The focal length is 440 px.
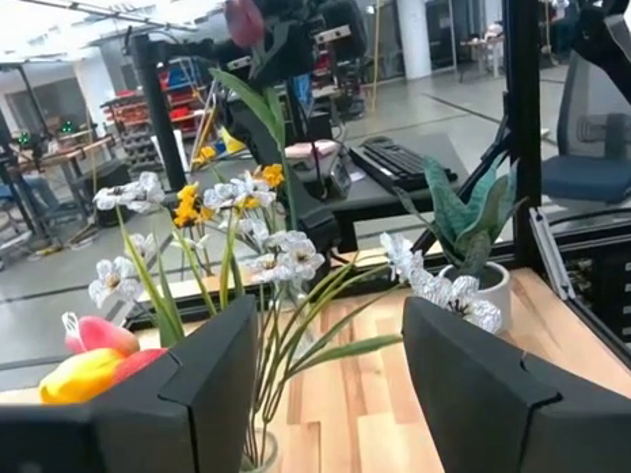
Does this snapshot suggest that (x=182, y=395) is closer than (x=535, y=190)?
Yes

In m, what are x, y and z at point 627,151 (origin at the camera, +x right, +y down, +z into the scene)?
(1.547, -0.425, 2.256)

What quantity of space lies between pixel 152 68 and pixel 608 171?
213.6 cm

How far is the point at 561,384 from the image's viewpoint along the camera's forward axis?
0.065m

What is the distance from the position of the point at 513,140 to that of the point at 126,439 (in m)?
0.695

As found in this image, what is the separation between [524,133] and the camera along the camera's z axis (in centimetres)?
64.0

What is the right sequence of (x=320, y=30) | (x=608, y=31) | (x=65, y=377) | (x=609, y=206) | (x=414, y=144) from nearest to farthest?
1. (x=65, y=377)
2. (x=320, y=30)
3. (x=608, y=31)
4. (x=414, y=144)
5. (x=609, y=206)

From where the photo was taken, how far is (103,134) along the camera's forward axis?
13.600 ft

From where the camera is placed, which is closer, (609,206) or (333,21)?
(333,21)

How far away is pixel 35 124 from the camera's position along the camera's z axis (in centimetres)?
398.0

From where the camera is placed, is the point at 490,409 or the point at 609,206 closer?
the point at 490,409

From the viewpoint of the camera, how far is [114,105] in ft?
13.513

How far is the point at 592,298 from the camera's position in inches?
30.57

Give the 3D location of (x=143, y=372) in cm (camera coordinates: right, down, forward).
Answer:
(-2.7, 2.1, 6.7)

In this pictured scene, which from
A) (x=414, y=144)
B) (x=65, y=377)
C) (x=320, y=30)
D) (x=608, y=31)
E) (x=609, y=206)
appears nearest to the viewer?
(x=65, y=377)

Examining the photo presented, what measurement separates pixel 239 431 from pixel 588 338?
62.7 centimetres

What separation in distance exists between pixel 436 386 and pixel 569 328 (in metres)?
0.616

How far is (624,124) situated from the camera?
2.243 metres

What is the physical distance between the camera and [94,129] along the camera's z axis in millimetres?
4124

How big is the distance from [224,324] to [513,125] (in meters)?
0.652

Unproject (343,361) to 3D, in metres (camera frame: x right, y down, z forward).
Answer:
(0.040, 0.180, 0.636)

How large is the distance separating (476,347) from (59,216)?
4656mm

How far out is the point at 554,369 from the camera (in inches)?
2.77
